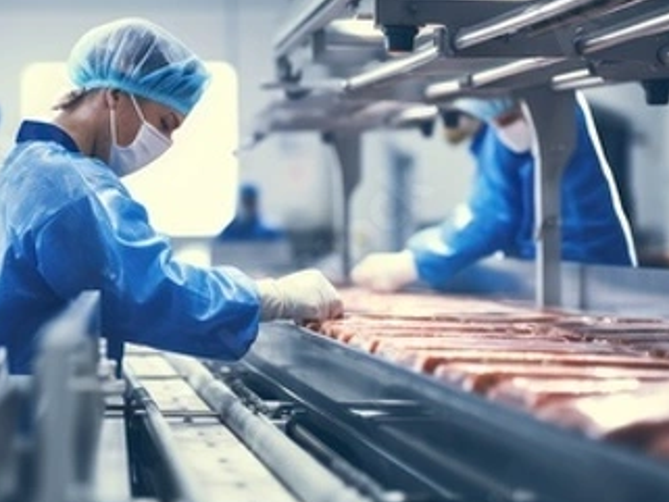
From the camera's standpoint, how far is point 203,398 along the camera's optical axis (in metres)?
2.87

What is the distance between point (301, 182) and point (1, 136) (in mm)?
2218

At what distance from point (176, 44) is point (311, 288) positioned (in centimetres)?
60

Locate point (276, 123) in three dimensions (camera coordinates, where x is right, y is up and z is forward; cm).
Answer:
(-21, 46, 485)

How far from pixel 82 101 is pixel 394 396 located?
1.13 metres

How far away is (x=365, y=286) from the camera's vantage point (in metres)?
4.42

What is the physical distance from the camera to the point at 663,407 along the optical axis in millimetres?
1513

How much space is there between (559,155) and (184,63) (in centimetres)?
116

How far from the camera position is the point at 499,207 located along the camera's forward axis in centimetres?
447

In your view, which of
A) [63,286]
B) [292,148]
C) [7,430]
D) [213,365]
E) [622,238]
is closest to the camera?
[7,430]

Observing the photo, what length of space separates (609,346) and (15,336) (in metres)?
1.13

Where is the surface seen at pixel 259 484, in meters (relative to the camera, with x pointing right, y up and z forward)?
(-0.11, -0.34, 1.91)

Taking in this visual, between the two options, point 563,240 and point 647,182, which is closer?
point 563,240

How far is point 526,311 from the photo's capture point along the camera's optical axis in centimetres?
332

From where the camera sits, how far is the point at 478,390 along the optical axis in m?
1.79

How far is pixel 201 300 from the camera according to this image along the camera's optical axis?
2628 millimetres

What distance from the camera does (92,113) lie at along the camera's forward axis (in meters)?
2.89

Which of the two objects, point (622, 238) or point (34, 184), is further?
point (622, 238)

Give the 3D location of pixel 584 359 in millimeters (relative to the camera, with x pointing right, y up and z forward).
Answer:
(389, -169, 2071)

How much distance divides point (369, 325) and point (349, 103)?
63.9 inches

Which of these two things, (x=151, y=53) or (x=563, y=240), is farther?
(x=563, y=240)

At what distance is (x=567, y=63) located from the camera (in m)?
2.94

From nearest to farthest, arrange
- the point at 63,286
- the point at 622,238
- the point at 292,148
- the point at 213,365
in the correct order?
1. the point at 63,286
2. the point at 213,365
3. the point at 622,238
4. the point at 292,148
